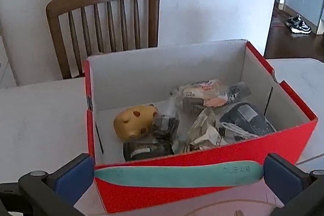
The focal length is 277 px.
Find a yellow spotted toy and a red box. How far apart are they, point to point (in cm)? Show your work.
Yellow spotted toy: at (134, 121), depth ≈ 39.2 cm
Red box: at (300, 136), depth ≈ 32.2 cm
Difference across the image ≈ 21.8 cm
Depth difference = 39.2 − 32.2 = 7.0 cm
Total distance = √(difference across the image² + depth difference²) = √(21.8² + 7.0²) = 22.9 cm
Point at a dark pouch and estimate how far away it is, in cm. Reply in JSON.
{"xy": [246, 123], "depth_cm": 39.5}
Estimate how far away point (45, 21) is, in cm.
103.6
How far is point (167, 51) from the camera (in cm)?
44.0
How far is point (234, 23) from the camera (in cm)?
130.8
